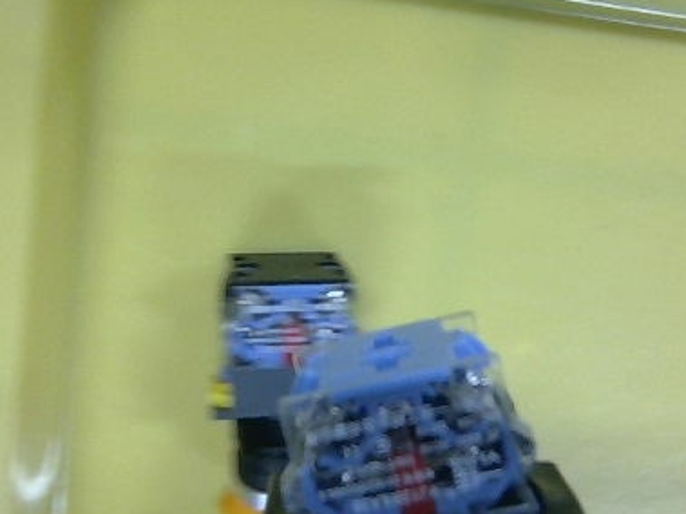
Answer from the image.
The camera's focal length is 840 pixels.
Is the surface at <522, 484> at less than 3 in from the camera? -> No.
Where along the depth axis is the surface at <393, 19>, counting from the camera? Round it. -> 9 in.
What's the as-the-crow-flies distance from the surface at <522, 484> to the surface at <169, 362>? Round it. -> 6 in.
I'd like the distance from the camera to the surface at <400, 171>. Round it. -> 10 in.
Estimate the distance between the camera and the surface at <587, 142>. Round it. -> 10 in.
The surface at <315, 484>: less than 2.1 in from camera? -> No.
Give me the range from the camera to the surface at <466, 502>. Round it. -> 5 in.
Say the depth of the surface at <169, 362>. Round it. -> 10 in.
